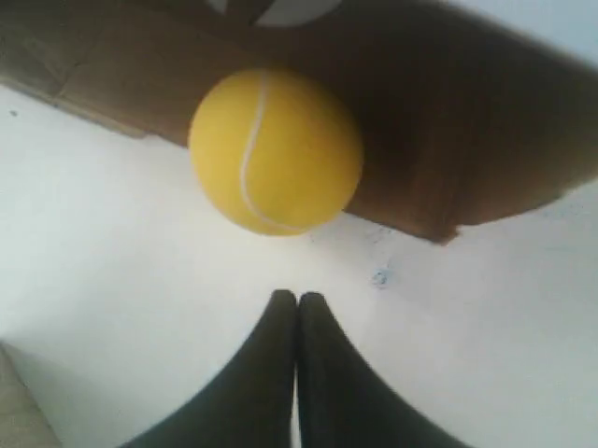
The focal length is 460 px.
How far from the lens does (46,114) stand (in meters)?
0.19

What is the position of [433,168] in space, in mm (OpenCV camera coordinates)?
(55, -15, 188)

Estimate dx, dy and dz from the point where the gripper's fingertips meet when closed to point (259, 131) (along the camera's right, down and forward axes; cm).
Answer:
(-1.1, -5.4, 1.6)

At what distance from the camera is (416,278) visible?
0.18 metres

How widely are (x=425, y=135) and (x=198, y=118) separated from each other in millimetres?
95

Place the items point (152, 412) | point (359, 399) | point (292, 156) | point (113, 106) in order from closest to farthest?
point (359, 399), point (292, 156), point (152, 412), point (113, 106)

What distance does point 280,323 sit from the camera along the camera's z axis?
0.10 metres

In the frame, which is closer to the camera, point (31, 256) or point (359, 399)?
point (359, 399)

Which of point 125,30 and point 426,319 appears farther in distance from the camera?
point 125,30

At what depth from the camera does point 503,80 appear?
0.19 m

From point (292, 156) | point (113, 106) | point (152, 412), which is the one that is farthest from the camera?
point (113, 106)

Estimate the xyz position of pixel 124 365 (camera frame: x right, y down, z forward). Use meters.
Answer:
(-0.063, 0.058, 0.168)

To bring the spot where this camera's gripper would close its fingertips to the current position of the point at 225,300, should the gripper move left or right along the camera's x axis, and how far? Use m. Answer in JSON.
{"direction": "left", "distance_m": 0.027}

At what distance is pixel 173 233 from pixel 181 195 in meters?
0.02

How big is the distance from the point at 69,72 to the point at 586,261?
224mm

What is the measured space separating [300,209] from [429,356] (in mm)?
80

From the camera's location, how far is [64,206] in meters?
0.18

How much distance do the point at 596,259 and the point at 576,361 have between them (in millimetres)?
41

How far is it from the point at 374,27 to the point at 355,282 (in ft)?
0.37

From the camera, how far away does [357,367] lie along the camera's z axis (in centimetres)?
8.2

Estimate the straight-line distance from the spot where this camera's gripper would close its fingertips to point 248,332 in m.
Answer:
0.06

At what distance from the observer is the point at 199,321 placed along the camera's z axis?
173mm

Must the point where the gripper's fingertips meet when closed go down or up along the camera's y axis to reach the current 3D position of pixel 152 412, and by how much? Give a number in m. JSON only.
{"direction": "down", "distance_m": 0.042}

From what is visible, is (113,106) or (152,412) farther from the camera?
(113,106)

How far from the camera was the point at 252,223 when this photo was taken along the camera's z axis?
144 mm

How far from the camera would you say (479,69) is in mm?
201

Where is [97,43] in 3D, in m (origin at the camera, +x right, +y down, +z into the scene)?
(-0.086, -0.069, 0.199)
